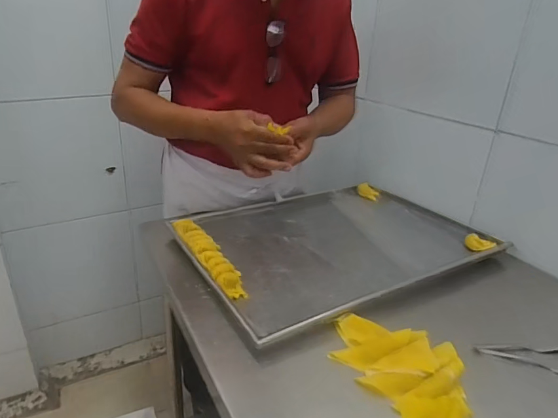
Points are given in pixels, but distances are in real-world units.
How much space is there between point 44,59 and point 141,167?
43.1 cm

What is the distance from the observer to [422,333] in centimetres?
62.3

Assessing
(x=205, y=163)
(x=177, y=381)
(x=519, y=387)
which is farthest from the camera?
(x=177, y=381)

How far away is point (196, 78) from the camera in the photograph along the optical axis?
0.845m

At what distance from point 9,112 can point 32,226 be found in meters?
0.386

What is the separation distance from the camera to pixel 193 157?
3.061 ft

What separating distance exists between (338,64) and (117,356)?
133.7cm

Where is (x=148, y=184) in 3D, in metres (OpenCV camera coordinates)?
(-0.452, -0.084, 1.328)

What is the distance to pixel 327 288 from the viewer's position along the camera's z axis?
724mm

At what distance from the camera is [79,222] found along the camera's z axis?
1305 mm

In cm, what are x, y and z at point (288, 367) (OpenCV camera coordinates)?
(1.1, 22.6, 58.3)

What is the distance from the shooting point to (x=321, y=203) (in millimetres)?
1050

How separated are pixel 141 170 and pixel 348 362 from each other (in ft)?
3.192

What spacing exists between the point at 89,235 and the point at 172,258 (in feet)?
2.390

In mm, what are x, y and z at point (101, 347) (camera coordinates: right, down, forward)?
(-697, 542, 1503)

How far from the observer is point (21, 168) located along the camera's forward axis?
111.9 centimetres

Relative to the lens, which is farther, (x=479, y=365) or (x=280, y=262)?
(x=280, y=262)

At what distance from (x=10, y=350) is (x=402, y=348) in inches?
49.57

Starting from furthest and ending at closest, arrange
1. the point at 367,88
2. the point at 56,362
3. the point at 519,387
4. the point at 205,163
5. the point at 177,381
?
1. the point at 56,362
2. the point at 367,88
3. the point at 177,381
4. the point at 205,163
5. the point at 519,387

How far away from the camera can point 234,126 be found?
2.423ft

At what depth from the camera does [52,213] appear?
4.068 ft

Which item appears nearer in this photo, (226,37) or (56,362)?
(226,37)
